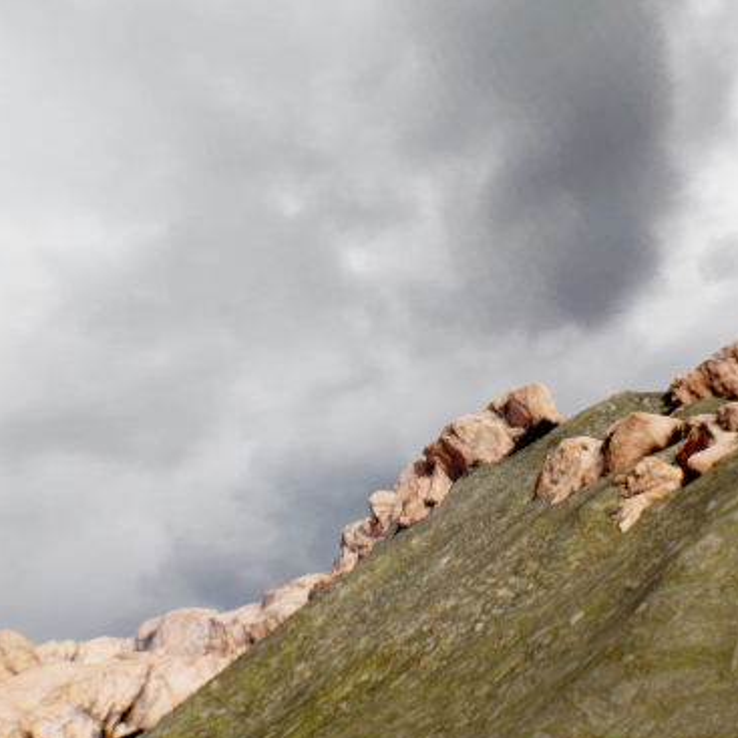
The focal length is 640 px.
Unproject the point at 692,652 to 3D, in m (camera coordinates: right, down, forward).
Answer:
(7.22, 6.18, 14.23)

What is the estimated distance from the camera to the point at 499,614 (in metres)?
46.5

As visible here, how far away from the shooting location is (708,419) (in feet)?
179

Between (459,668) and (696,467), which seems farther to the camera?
(459,668)

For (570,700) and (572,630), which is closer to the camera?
(570,700)

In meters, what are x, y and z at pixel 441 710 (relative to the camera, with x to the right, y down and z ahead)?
(3.32, 13.90, 28.60)

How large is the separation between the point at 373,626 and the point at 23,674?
4651cm

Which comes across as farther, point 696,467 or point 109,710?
point 109,710

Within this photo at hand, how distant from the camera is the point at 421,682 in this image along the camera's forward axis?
38087 mm

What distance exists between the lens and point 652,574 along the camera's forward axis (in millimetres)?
23042

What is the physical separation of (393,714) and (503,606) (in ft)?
61.1

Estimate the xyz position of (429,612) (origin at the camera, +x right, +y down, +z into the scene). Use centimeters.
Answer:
(567, 2009, 5733)

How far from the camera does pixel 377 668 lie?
50221mm

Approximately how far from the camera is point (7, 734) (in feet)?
245

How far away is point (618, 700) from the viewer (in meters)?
14.0

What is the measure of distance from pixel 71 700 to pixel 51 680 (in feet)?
17.1

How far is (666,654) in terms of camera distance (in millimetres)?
14870

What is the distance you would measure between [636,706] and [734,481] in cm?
1627

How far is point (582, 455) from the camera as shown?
7739 cm

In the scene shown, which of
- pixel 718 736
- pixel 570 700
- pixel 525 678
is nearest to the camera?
pixel 718 736

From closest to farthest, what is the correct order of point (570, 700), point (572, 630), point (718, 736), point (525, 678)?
point (718, 736) < point (570, 700) < point (525, 678) < point (572, 630)

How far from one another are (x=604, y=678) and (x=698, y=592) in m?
3.60

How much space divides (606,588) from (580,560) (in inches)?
808
